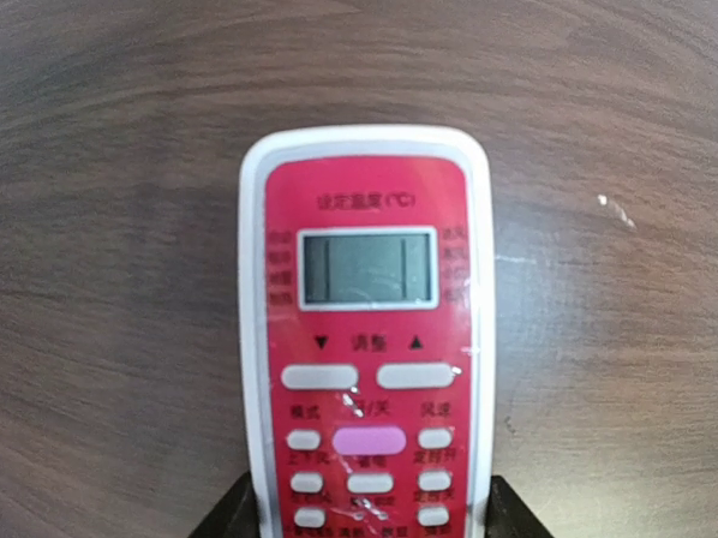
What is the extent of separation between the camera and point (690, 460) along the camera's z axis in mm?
90

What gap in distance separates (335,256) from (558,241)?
60mm

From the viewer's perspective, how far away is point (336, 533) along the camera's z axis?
0.232 feet

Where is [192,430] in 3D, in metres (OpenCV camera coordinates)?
(-0.045, 0.043, 0.097)

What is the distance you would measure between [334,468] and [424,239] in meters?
0.05

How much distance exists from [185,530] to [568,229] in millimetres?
138

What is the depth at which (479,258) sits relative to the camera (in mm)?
75

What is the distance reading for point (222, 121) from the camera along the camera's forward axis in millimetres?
101

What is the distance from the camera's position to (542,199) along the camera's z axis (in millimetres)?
97

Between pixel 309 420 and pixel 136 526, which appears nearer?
pixel 309 420

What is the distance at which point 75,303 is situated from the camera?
10.0cm

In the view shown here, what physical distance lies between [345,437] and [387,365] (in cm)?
1.6

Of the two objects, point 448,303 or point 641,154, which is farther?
point 641,154

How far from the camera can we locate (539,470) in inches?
3.64

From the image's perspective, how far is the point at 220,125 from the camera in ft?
0.33

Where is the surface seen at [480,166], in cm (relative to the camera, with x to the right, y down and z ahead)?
(2.5, -2.1, 7.8)

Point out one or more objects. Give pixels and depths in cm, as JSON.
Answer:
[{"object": "remote", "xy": [366, 348], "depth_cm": 7.3}]
